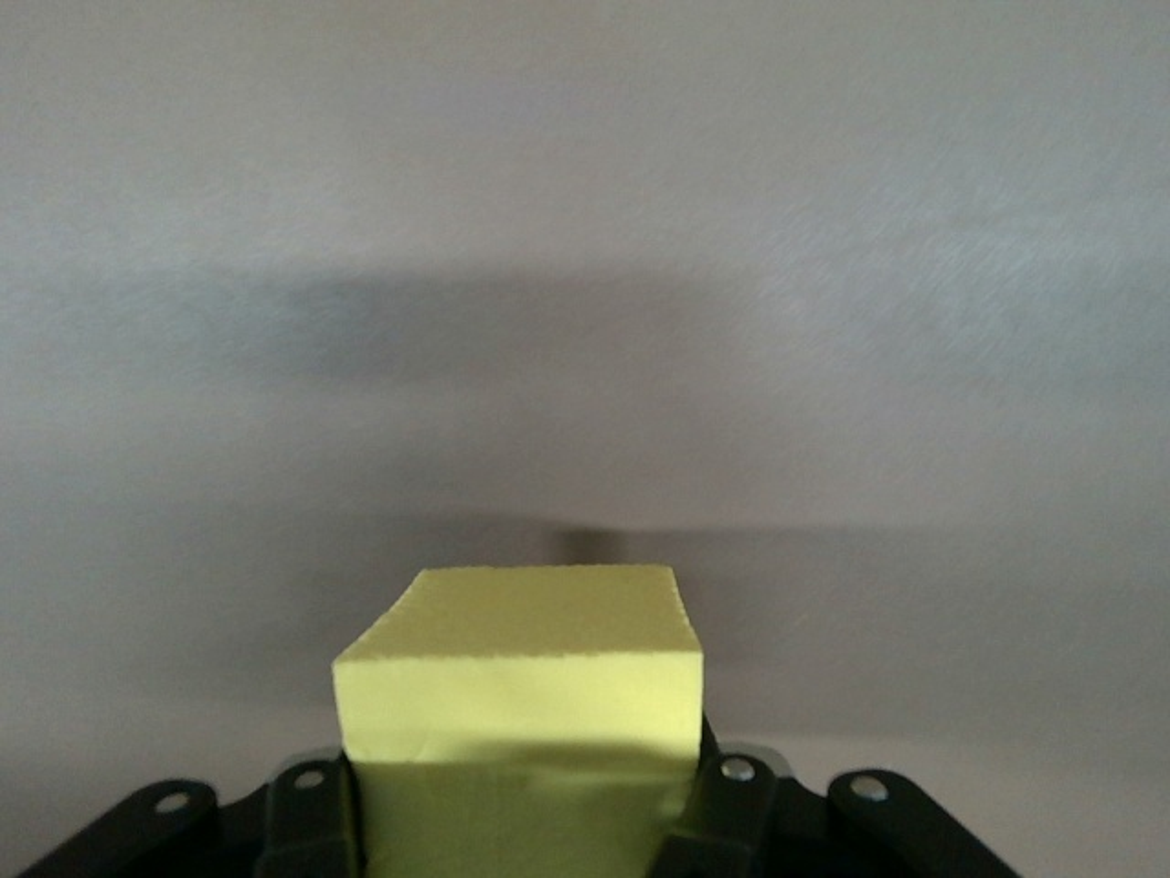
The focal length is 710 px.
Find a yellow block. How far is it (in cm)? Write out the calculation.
Location: (521, 703)
Edge pixels: (340, 721), (699, 721)
Size in the image = 699 - 340 = 359 px
Physical size: about 5.6 cm
Depth = focal length * physical size / size in the image = 710 * 5.6 / 359 = 11.1 cm
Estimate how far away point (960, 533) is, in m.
0.197
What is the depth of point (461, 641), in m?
0.115
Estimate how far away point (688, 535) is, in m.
0.205
